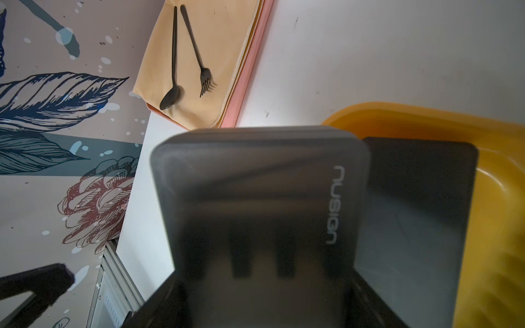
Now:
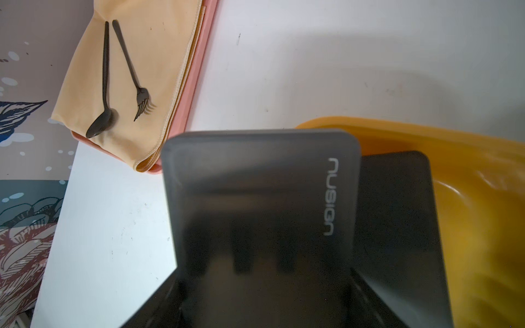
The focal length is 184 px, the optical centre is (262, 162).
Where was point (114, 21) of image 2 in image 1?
[182, 6]
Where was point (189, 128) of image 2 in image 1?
[244, 106]
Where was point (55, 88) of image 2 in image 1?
[135, 66]
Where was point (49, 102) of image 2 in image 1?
[131, 78]
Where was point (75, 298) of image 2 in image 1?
[148, 234]
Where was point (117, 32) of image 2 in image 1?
[184, 16]
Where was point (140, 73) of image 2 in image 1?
[203, 55]
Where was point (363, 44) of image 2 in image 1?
[425, 29]
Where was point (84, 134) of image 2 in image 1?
[157, 107]
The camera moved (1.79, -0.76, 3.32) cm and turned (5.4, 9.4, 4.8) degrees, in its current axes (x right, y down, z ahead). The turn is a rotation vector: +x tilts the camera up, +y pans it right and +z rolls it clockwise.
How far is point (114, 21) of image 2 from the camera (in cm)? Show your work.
Match in image 1: (182, 6)
Lens distortion: small, but non-square pixels can throw off triangulation
Estimated depth ~ 30.6 cm
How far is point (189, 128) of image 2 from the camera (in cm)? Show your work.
Match in image 1: (244, 106)
Lens distortion: small
Without the rotation = (244, 106) rotated by (-5.4, -9.4, -4.8) degrees = (210, 126)
Shift in x = 210 - 189 = 21 px
Pixels from centre = 210 - 262 = -52 px
Depth = (focal length * move right - pixels from centre * move ahead) / shift = (184 * 1.79 - (-52) * 3.32) / 21 = (329.36 - (-172.64)) / 21 = 502 / 21 = 23.9 cm
